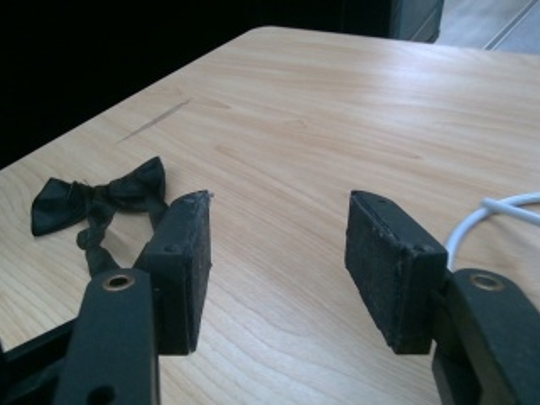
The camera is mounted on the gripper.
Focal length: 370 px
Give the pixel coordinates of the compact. compact not found
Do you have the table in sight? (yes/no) yes
